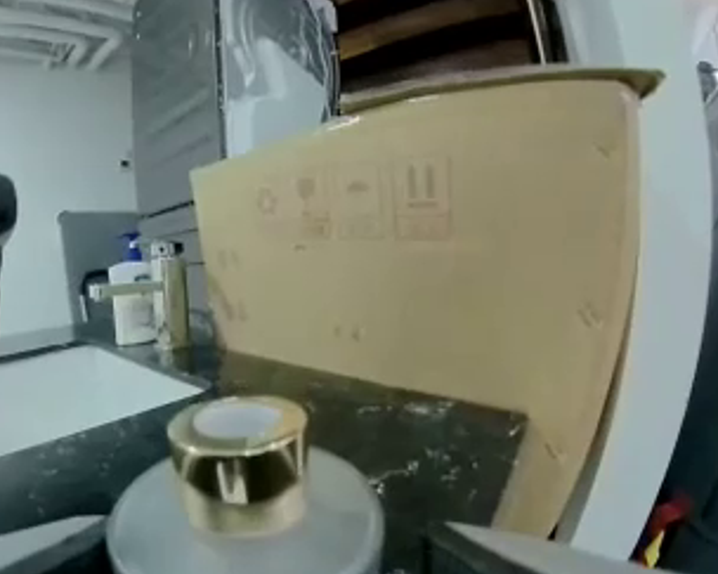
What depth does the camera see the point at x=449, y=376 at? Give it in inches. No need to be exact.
13 inches from the camera.
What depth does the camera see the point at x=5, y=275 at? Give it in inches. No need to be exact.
61 inches from the camera.
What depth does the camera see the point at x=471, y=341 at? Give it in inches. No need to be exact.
13 inches from the camera.
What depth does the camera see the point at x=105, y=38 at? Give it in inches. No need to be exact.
69 inches from the camera.
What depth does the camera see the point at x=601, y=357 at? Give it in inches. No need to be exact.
11 inches from the camera.
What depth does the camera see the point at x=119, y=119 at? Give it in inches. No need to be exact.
87 inches from the camera.
